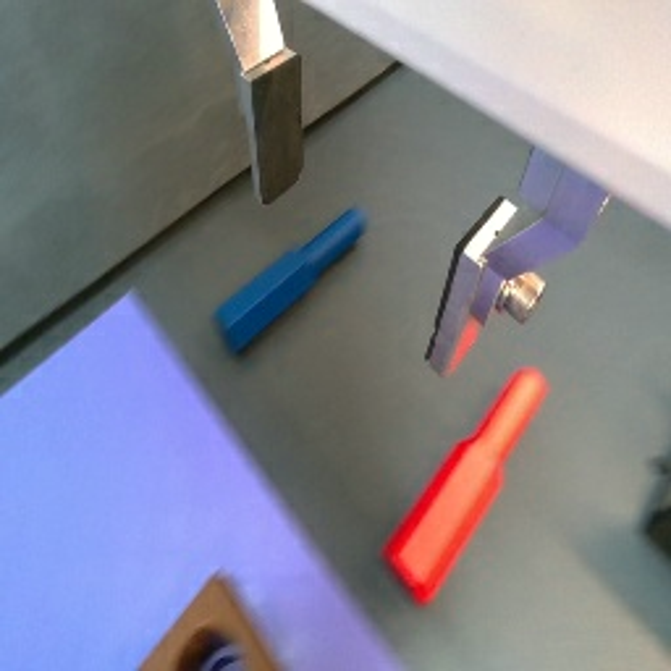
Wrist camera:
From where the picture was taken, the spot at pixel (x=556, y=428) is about 20.8 cm away.
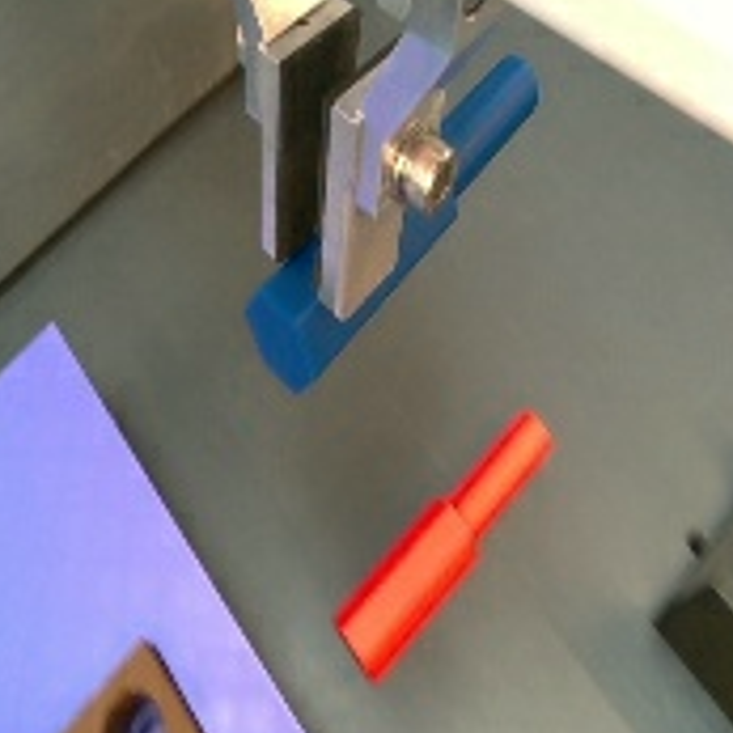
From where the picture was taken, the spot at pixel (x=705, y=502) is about 27.9 cm away.
